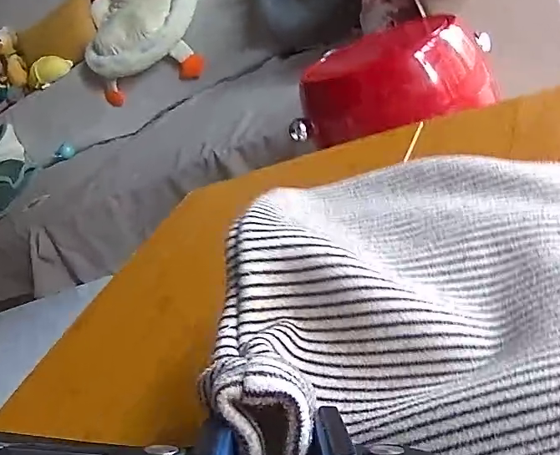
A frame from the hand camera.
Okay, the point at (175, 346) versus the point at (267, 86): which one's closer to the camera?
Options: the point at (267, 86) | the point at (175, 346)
the point at (175, 346)
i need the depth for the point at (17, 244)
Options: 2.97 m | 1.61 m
1.61 m
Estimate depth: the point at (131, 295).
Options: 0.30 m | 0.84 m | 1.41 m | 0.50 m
0.50 m
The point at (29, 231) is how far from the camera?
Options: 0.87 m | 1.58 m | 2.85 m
1.58 m
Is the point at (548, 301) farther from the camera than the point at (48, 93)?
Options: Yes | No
No
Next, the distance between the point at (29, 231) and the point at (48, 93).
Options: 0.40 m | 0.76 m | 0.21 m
0.76 m
